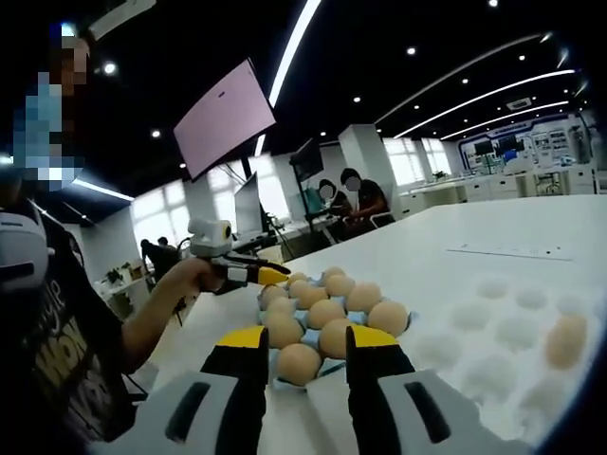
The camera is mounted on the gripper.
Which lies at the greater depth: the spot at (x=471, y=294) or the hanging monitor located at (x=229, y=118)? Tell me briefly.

It would be the hanging monitor located at (x=229, y=118).

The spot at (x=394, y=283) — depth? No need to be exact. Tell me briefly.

Estimated at 0.3 metres.

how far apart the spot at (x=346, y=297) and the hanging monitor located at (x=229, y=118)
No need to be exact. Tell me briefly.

Straight line: 0.8 metres.

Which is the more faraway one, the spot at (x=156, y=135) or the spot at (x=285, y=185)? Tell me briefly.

The spot at (x=285, y=185) lies farther out.

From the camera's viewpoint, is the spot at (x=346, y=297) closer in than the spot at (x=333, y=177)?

yes

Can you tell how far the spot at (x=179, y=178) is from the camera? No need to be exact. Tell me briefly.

The spot at (x=179, y=178) sits about 4.0 metres away.

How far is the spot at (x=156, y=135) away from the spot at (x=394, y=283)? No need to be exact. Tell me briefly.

Estimated: 3.7 metres.

